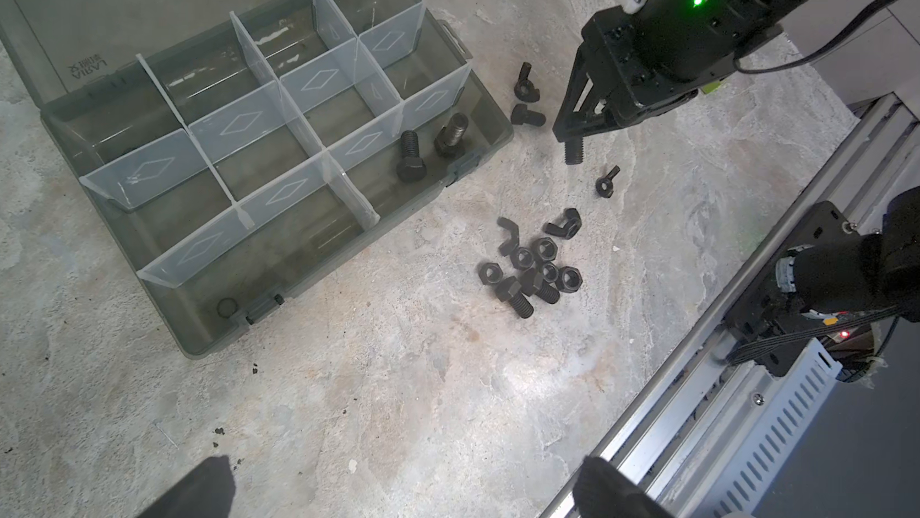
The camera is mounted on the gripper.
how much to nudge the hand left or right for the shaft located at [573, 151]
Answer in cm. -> right 15.0
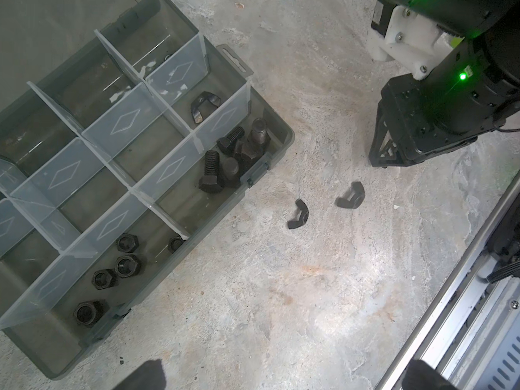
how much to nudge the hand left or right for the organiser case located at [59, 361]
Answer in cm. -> left 20.0
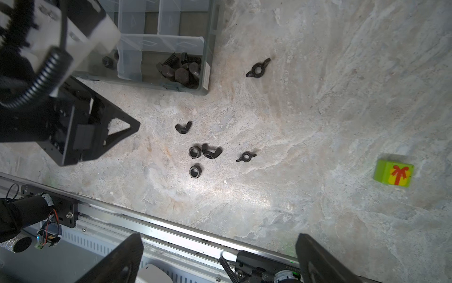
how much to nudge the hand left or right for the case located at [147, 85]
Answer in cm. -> left 13.1
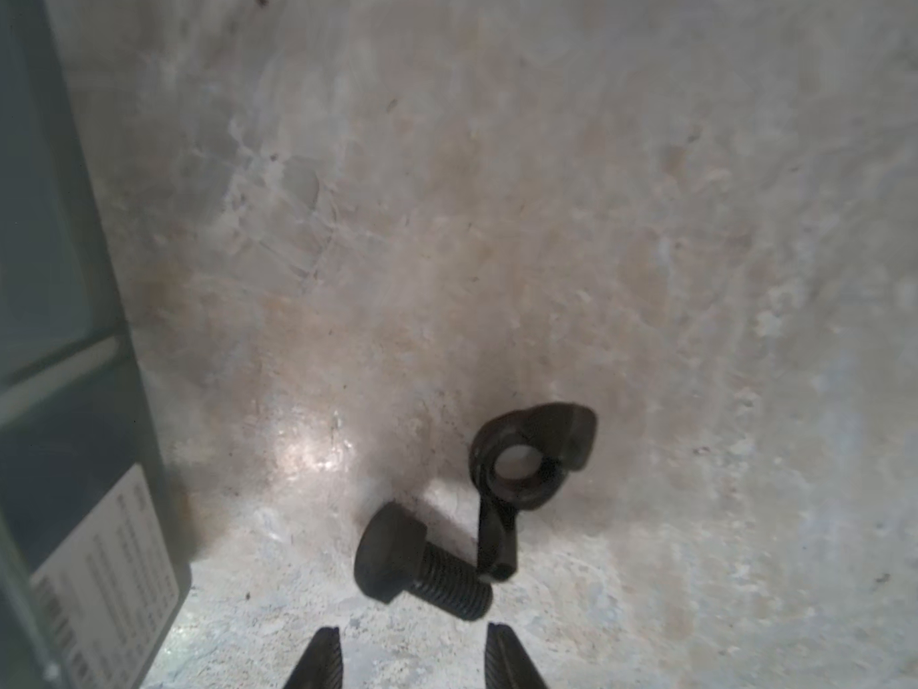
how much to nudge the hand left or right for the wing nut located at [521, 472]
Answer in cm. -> right 2.3
